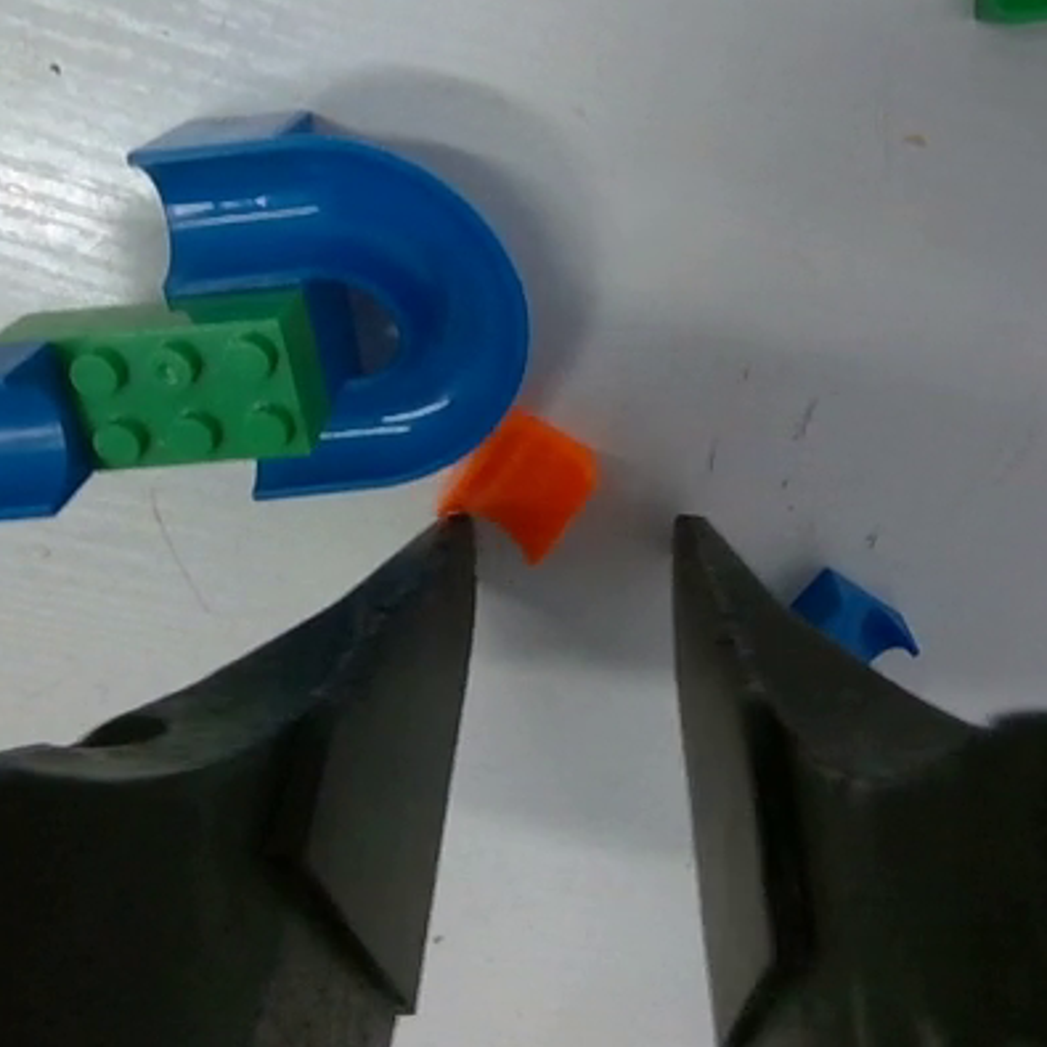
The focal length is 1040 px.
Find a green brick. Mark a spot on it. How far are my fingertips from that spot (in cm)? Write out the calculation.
Where the fingertips would meet: pixel (569, 538), depth ≈ 14.9 cm
Green brick: pixel (200, 377), depth ≈ 10.8 cm
Ahead = object depth - fingertip depth = 10.8 - 14.9 = -4.1 cm
Right of the fingertips ≈ -3.7 cm
Down from the fingertips ≈ -2.2 cm
Distance = sqrt(ahead^2 + right^2 + down^2) = sqrt((-4.1)^2 + (-3.7)^2 + (-2.2)^2) = 5.9 cm
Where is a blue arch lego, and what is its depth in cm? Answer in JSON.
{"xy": [276, 202], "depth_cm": 11.3}
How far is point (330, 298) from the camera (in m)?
0.122
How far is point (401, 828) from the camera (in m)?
0.099
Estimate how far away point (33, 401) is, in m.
0.104
